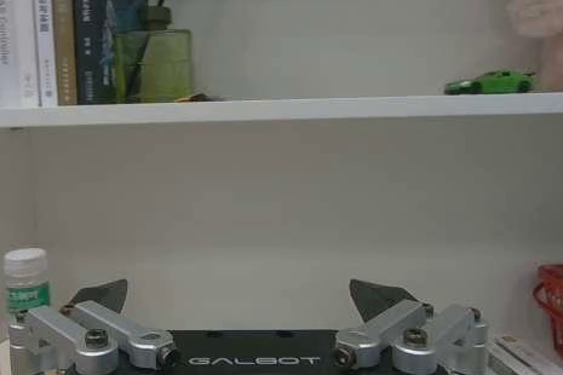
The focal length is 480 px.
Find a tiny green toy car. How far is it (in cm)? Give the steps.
Location: (488, 82)
Opposite edges: (447, 84), (532, 81)
Span in the image = sqrt((532 - 447)^2 + (84 - 81)^2) = 85 px
Real span ≈ 7.9 cm
Distance from the camera = focal length * real span / span in the image = 480 * 7.9 / 85 = 44.6 cm
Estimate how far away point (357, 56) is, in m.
0.662
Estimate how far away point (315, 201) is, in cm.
68.6
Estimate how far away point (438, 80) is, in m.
0.657
